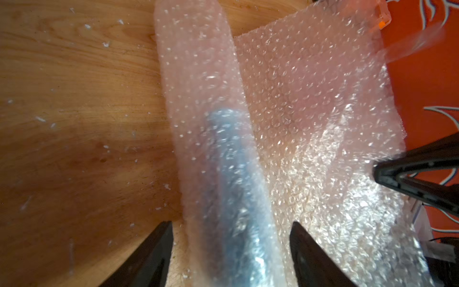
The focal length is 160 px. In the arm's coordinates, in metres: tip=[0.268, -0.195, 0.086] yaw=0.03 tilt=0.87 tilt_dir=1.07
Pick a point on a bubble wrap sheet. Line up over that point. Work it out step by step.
Bubble wrap sheet: pixel (325, 126)
Going straight down, the gripper lands at: (232, 229)
Error right in the picture ≈ 0.094 m
Error up in the picture ≈ 0.072 m
Picture right, in the arm's axes = (cos(yaw), sin(yaw)) = (cos(0.03), sin(0.03)) = (1.000, 0.030)
Picture up, in the arm's axes = (-sin(yaw), cos(yaw)) = (-0.030, 1.000)
Move = error right × picture right + error up × picture up = 0.094 × (1.000, 0.030) + 0.072 × (-0.030, 1.000) = (0.092, 0.075) m
New position = tip + move = (0.268, -0.195) + (0.092, 0.075) = (0.360, -0.120) m
Distance to move = √(0.092² + 0.075²) = 0.119 m
Lined up to begin with (within 0.02 m)? 0.119 ≥ 0.02, so no
